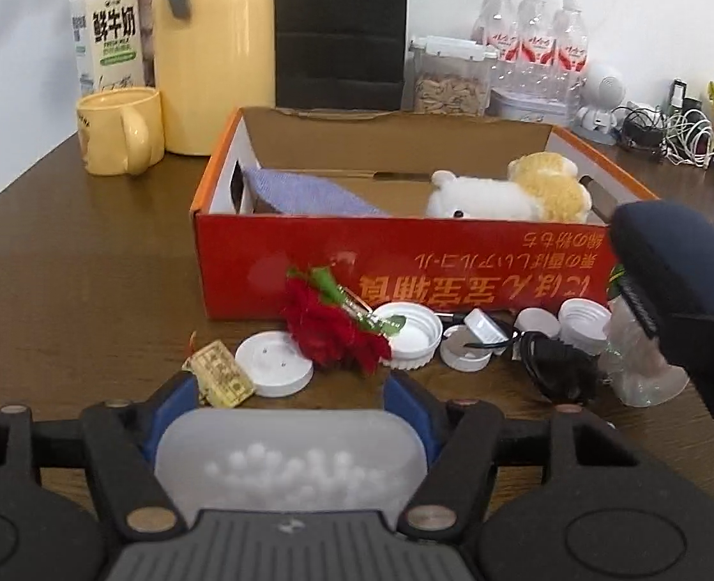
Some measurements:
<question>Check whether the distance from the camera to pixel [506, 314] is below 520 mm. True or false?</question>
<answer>true</answer>
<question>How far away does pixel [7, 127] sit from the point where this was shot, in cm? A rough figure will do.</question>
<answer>67 cm</answer>
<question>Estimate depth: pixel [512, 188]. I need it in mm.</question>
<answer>323 mm</answer>
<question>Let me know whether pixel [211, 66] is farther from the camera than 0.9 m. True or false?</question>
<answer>false</answer>
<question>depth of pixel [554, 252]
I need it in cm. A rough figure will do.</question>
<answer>27 cm</answer>
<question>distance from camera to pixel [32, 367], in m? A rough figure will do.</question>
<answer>0.23 m</answer>
